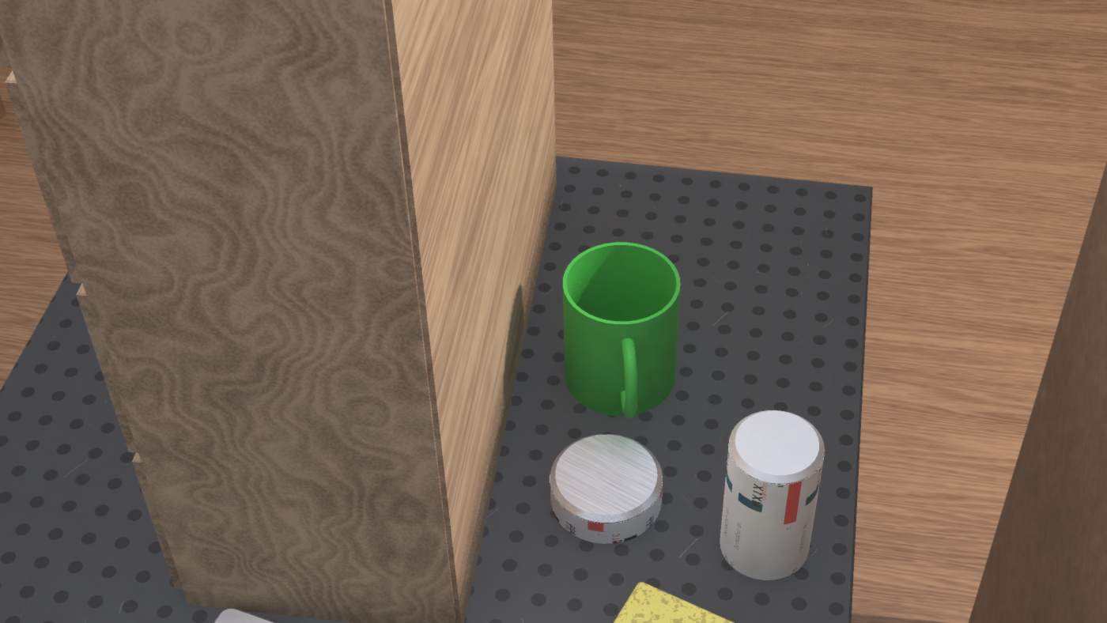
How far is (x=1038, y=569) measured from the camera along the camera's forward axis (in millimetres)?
1508

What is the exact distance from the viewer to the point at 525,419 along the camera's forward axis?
1260 mm

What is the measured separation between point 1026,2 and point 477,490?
2.08m

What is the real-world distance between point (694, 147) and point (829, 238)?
47.41 inches

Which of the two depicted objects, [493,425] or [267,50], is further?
[493,425]

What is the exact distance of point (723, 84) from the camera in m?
2.71

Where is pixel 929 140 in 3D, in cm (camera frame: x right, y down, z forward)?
(62.4, -28.4, 259.0)

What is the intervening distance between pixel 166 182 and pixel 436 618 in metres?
0.41

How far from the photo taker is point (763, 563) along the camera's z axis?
1.13m

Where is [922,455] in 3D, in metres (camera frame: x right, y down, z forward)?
(0.501, 0.196, 2.119)

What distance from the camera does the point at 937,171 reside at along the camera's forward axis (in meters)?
2.53

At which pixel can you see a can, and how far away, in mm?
(606, 488), 1164 mm

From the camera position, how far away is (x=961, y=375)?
2.22 m

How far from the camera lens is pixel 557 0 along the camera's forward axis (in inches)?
114.11

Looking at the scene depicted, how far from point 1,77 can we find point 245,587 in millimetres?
1919

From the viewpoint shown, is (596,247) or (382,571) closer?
(382,571)

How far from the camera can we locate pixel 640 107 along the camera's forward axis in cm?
266.9

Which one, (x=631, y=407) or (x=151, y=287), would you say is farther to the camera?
(x=631, y=407)
